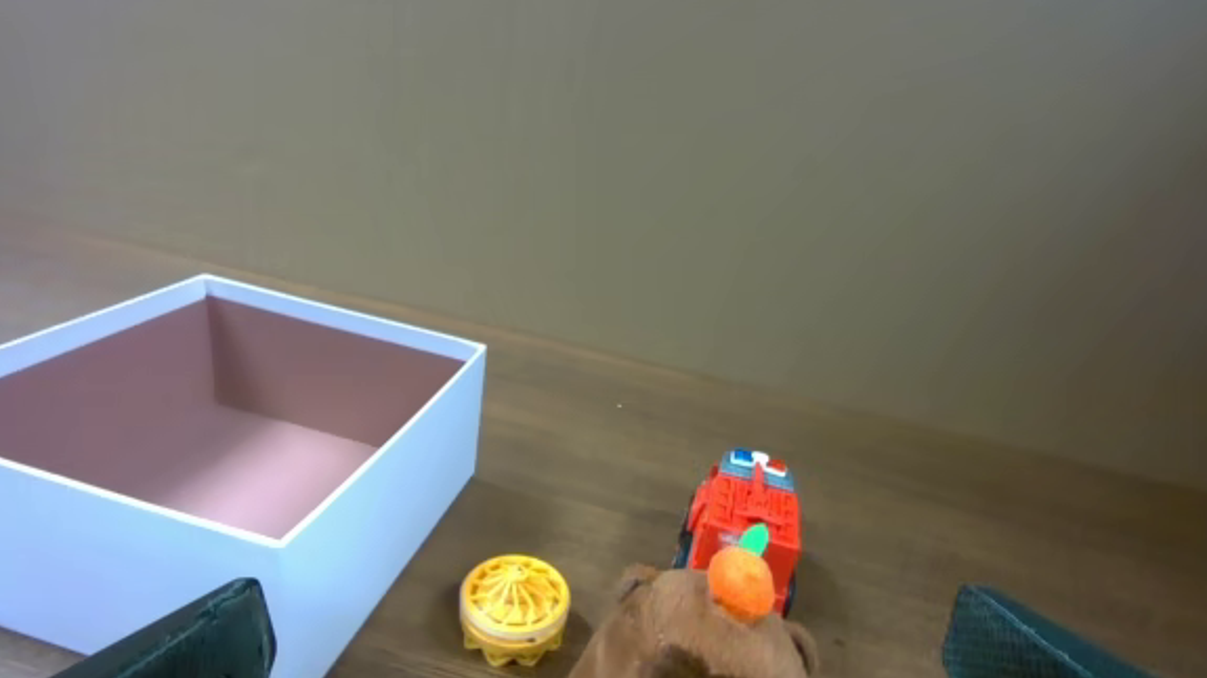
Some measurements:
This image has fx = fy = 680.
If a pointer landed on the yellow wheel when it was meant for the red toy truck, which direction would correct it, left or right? right
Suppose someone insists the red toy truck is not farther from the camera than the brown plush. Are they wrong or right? wrong
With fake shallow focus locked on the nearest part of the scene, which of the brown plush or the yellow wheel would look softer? the yellow wheel
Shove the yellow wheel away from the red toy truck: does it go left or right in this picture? left
